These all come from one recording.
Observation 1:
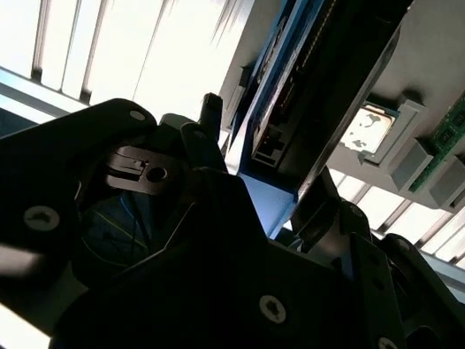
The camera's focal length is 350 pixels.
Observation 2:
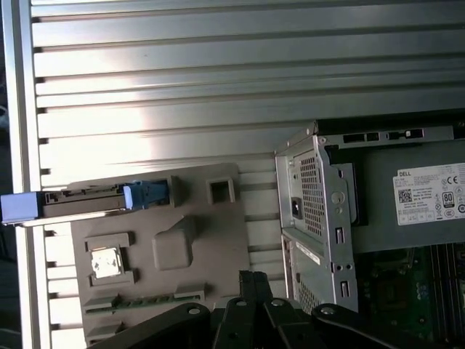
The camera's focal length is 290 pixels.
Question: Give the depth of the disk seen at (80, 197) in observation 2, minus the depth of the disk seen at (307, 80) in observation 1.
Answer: 0.119 meters

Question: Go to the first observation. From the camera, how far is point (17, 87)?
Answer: 0.278 meters

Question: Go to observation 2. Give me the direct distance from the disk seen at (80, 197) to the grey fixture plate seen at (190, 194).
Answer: 0.164 meters

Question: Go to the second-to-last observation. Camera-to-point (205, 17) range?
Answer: 0.237 meters

